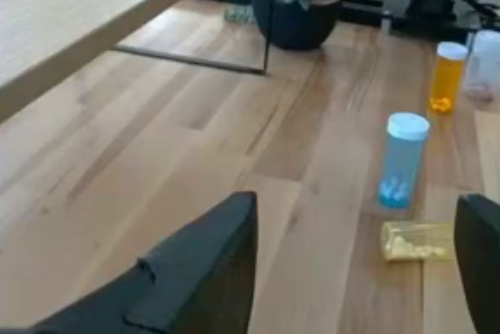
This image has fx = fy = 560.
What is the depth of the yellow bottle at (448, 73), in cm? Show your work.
True size ~ 6.7 cm
Opposite edges: (442, 112), (453, 44)
Apparent size = sqrt((453 - 442)**2 + (112 - 44)**2) = 69 px
Depth = focal length * true size / apparent size = 560 * 6.7 / 69 = 54.4 cm
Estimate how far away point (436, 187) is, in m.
0.422
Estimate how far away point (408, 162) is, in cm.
37.9
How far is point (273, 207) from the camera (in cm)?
37.9
